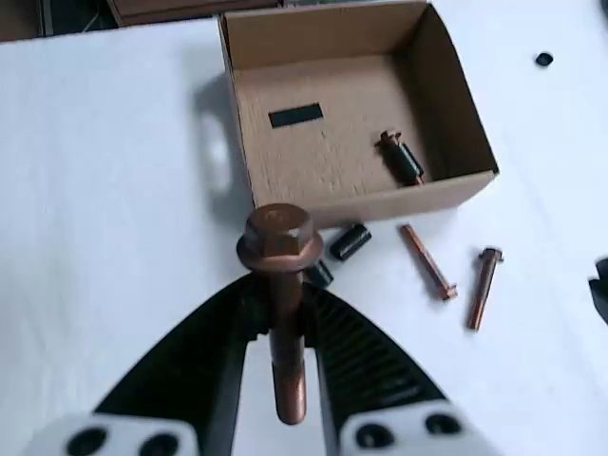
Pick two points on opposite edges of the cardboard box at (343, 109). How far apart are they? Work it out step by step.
Physical size ~ 20.1 cm
Endpoints: (239, 126), (467, 90)
Apparent size = sqrt((467 - 239)**2 + (126 - 90)**2) = 231 px
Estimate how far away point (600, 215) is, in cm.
39.4
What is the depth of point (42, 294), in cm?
33.2
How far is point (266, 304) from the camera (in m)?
0.124
